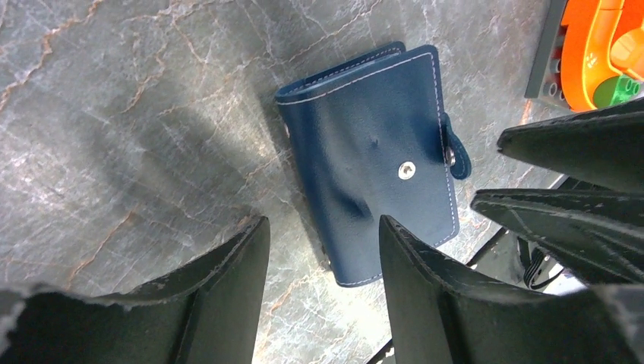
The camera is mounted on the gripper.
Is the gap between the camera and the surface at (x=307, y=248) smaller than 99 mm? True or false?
false
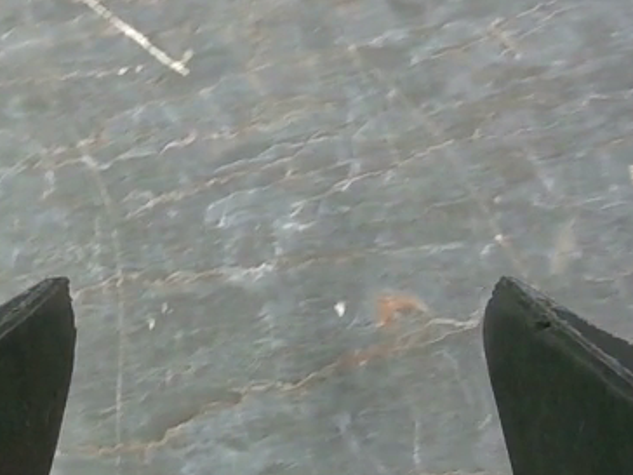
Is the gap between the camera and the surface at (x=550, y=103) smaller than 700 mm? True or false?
true
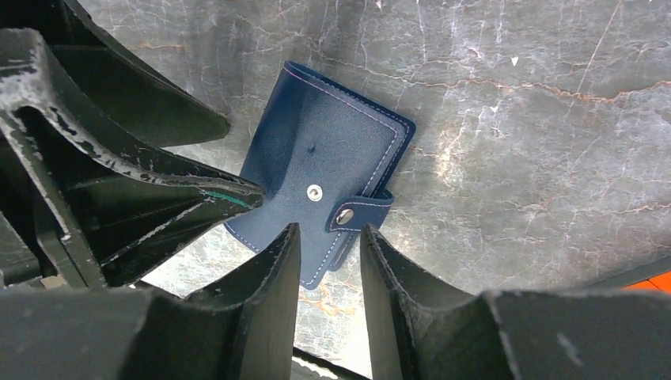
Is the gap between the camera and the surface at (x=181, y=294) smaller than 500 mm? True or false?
true
